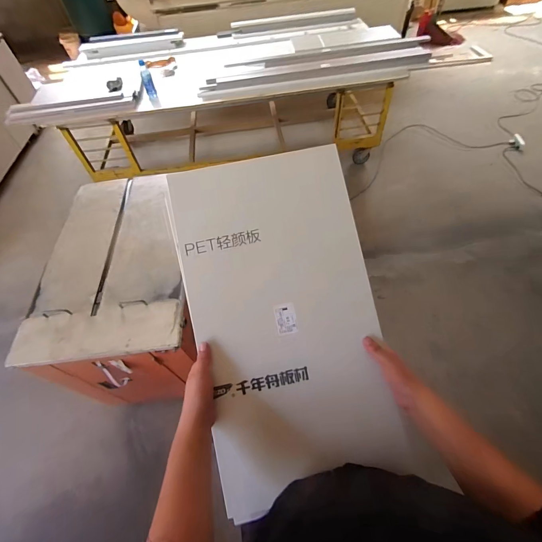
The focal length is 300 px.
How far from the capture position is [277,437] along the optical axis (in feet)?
1.801

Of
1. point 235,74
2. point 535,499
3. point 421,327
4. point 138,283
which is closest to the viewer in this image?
point 535,499

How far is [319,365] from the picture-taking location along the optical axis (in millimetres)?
568

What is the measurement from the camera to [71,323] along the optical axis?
99.3 cm

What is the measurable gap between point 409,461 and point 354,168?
2109 mm

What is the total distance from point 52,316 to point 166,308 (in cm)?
38.4

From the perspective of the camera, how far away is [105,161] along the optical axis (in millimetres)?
2276

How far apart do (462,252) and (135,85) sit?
2341 millimetres

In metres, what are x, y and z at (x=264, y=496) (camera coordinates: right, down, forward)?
(-0.012, 0.403, 0.537)

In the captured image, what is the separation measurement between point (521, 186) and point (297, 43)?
189.8 centimetres

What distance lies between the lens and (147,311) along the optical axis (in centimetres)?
100.6

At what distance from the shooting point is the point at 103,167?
7.328 ft

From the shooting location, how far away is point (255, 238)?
1.942 ft

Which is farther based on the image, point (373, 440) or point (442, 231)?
point (442, 231)

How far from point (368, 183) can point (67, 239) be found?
1.982 meters

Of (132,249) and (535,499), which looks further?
(132,249)

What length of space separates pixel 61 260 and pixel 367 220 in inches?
79.79

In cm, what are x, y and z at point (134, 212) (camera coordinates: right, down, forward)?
(-57.0, -24.5, 125.2)

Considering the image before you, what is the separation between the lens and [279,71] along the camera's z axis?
6.561ft

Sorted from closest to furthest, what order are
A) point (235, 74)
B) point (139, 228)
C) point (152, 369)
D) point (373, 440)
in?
1. point (373, 440)
2. point (139, 228)
3. point (152, 369)
4. point (235, 74)

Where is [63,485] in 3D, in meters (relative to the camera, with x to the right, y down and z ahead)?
(-0.927, 0.961, 1.346)

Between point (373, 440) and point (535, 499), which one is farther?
point (373, 440)

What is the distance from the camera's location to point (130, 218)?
1240 mm
